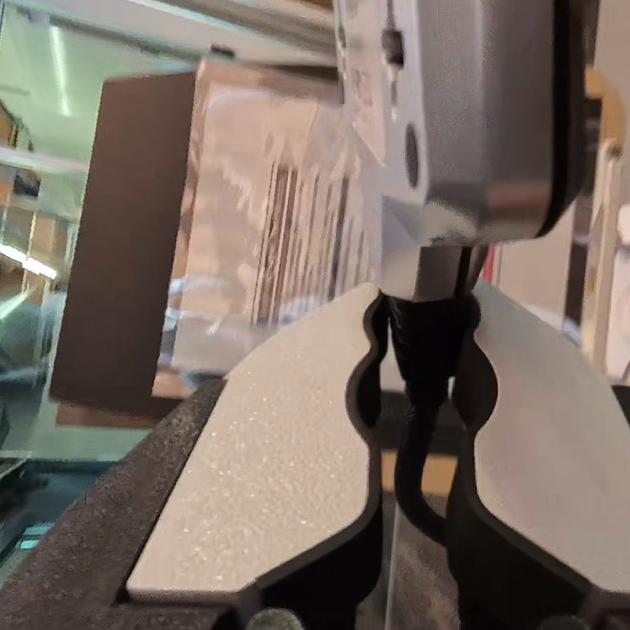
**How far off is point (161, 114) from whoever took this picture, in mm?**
507

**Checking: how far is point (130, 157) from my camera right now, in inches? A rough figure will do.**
20

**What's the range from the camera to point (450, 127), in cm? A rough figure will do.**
6

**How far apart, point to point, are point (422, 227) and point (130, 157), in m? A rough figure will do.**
0.49

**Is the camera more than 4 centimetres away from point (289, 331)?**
yep

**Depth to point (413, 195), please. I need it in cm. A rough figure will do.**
7

